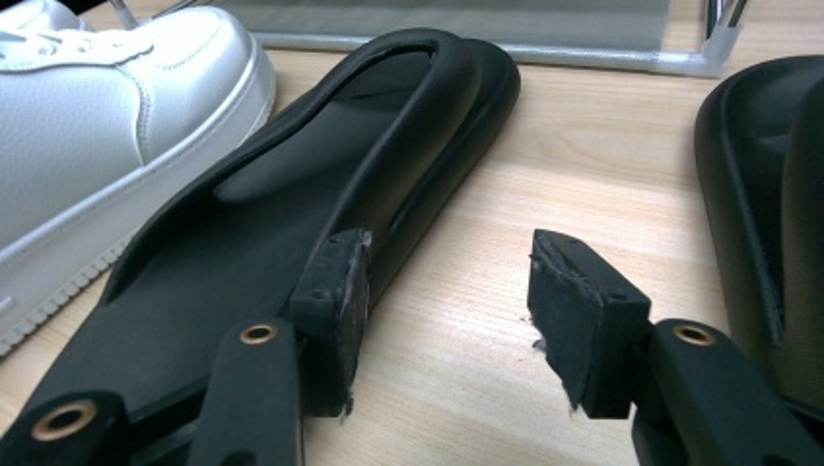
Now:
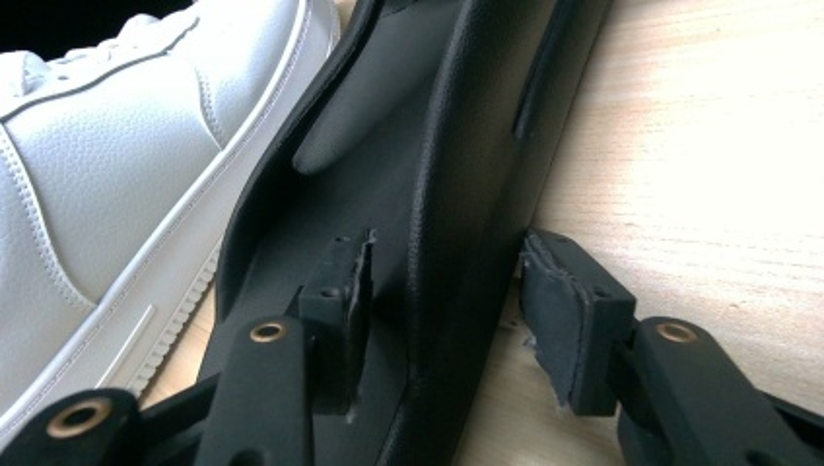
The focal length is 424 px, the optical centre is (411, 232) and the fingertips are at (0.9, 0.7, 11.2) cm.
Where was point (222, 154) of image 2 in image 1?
[141, 170]
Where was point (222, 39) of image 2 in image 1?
[172, 71]
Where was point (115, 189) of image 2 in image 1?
[22, 174]
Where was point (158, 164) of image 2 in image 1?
[76, 162]
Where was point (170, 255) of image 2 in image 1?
[52, 250]
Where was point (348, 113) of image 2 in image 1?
[273, 166]
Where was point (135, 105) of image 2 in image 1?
[70, 103]
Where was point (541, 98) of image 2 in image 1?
[420, 200]
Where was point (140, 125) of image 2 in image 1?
[71, 122]
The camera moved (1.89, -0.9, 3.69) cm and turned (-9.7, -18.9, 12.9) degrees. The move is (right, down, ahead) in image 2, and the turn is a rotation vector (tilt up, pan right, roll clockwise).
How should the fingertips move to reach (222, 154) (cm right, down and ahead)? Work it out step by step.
Same point in image 1: (141, 170)
Lens distortion: small
With the camera's turn undone = (141, 170) rotated by (9.7, 18.9, -12.9) degrees = (290, 150)
Parallax in x = 290 - 222 = 68 px
Pixels from centre = 290 - 411 = -121 px
Depth = (focal length · move right - pixels from centre · move ahead) / parallax = (424 · 1.89 - (-121) · 3.69) / 68 = (801.36 - (-446.49)) / 68 = 1247.85 / 68 = 18.4 cm
Right of the camera = (x - centre x) · depth / focal length = (222 - 411) · 18.4 / 424 = -8.2 cm
Down from the camera = (y - centre y) · depth / focal length = (154 - 232) · 18.4 / 424 = -3.4 cm
Offset = (right, down, depth) - fingertips = (-8.2, -3.4, 18.4) - (0.9, 0.7, 11.2) = (-9.1, -4.1, 7.2) cm
Would closing now pinch that exact spot? no
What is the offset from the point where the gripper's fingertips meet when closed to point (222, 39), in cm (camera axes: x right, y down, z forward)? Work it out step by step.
Same point in image 1: (172, 71)
Lens distortion: small
With the camera's turn undone = (172, 71) rotated by (9.7, 18.9, -12.9) degrees = (288, 51)
Parallax in x = 288 - 222 = 66 px
Pixels from centre = 288 - 411 = -123 px
Depth = (focal length · move right - pixels from centre · move ahead) / parallax = (424 · 1.89 - (-123) · 3.69) / 66 = (801.36 - (-453.87)) / 66 = 1255.23 / 66 = 19.0 cm
Right of the camera = (x - centre x) · depth / focal length = (222 - 411) · 19.0 / 424 = -8.5 cm
Down from the camera = (y - centre y) · depth / focal length = (39 - 232) · 19.0 / 424 = -8.6 cm
Offset = (right, down, depth) - fingertips = (-8.5, -8.6, 19.0) - (0.9, 0.7, 11.2) = (-9.4, -9.3, 7.8) cm
Would closing now pinch that exact spot? no
